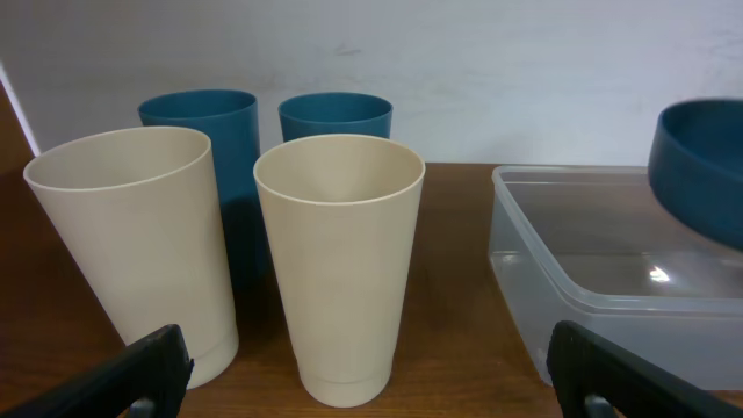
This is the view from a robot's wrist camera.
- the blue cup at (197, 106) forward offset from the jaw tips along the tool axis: 27cm
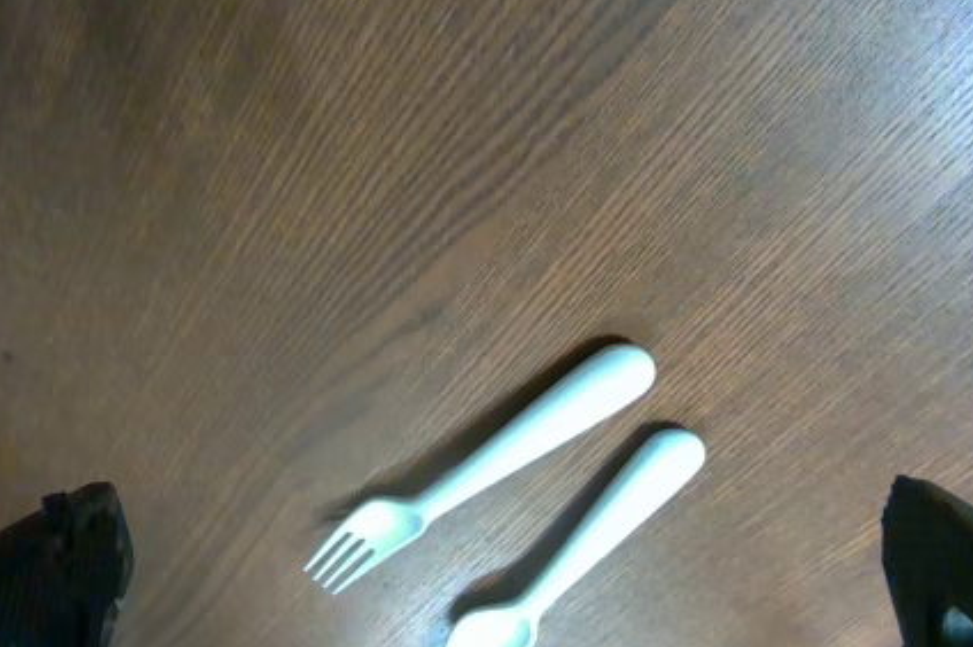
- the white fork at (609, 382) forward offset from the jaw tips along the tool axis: 13cm
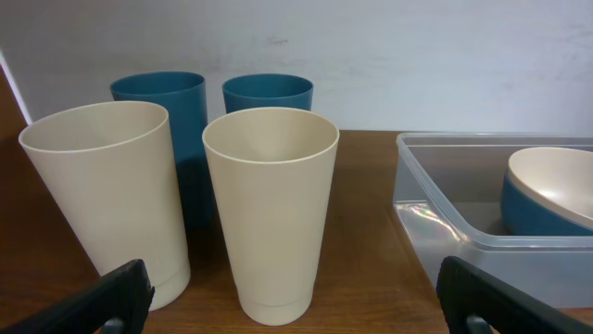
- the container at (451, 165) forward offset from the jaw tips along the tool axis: 28cm
